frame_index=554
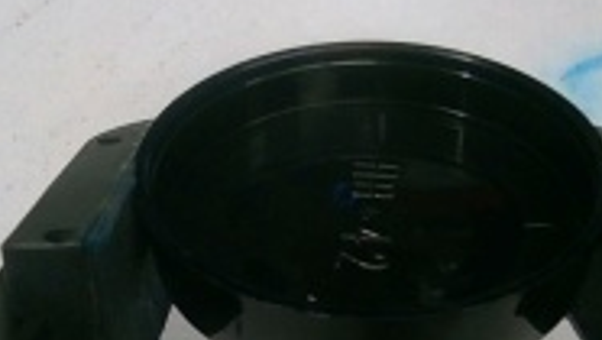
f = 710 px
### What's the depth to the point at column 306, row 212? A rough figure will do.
about 4 inches

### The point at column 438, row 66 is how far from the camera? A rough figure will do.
about 4 inches

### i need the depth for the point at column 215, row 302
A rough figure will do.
about 3 inches

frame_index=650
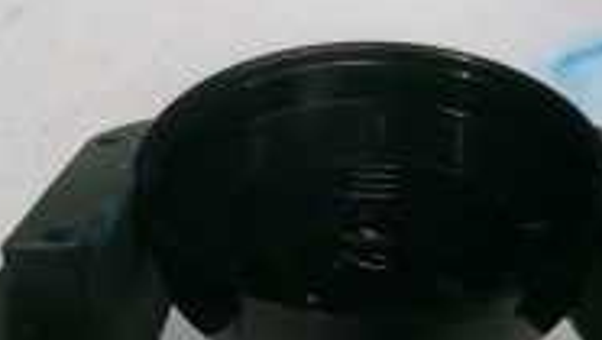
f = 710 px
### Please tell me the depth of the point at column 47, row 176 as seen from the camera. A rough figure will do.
about 7 inches

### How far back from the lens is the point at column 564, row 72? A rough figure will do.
about 7 inches

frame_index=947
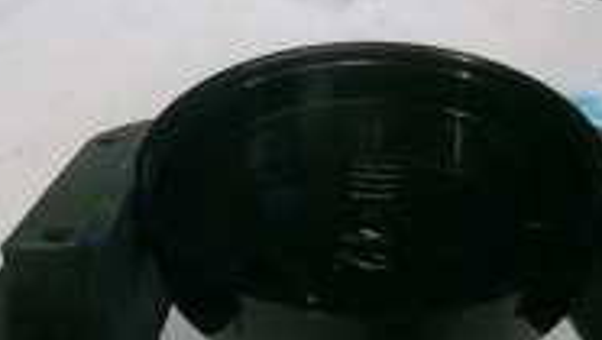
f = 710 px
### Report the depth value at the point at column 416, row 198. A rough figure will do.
about 4 inches

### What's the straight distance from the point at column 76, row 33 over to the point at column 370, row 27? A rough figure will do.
about 3 inches

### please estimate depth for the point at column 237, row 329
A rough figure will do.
about 3 inches

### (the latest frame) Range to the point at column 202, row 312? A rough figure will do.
about 3 inches

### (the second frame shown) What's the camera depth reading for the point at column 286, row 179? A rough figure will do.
about 4 inches

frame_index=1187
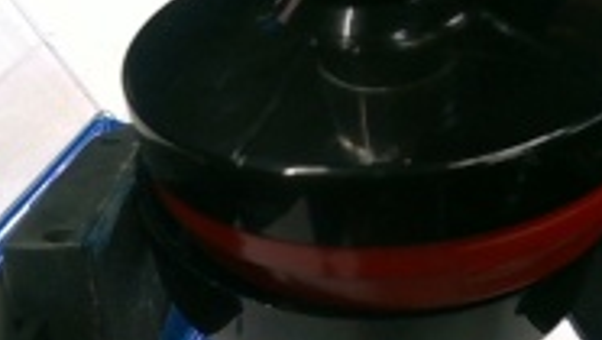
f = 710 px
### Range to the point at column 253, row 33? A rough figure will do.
about 4 inches

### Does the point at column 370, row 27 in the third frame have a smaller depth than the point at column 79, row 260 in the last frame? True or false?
false

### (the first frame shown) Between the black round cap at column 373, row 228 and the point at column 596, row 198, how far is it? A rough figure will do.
about 1 inch

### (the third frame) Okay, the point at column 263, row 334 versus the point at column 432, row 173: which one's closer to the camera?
the point at column 263, row 334

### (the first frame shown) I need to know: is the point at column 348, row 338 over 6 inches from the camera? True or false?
false

